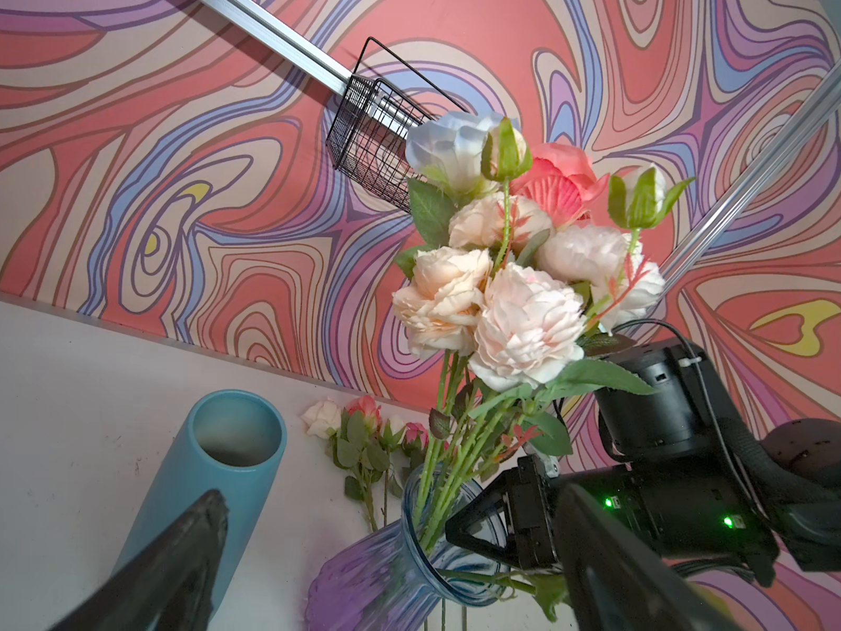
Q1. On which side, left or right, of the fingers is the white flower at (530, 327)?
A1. Right!

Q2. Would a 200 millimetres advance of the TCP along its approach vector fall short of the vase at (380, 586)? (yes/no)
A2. No

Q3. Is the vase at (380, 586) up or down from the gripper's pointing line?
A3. Move down.

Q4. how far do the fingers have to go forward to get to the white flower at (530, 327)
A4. Something like 10.6 centimetres.

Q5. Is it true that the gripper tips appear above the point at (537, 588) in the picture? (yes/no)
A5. Yes.

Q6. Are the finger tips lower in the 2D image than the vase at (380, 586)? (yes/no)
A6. No.

